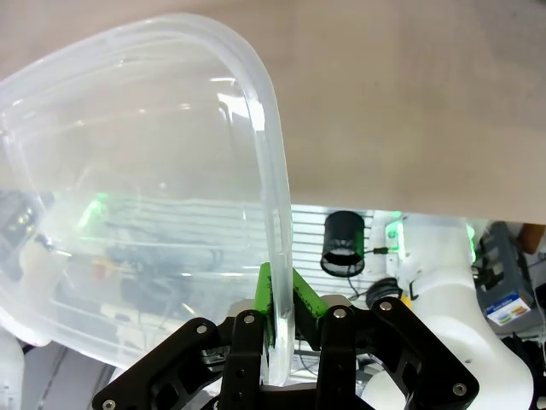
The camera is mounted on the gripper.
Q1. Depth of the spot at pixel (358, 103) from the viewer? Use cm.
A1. Approximately 28.9 centimetres.

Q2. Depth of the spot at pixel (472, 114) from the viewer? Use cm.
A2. Approximately 26.4 centimetres.

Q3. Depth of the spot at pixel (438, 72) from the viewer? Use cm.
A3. Approximately 24.7 centimetres.

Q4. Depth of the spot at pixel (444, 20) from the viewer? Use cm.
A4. Approximately 21.1 centimetres.

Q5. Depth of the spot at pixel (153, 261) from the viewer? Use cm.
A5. Approximately 24.8 centimetres.

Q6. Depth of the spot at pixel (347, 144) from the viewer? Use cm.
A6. Approximately 32.4 centimetres.

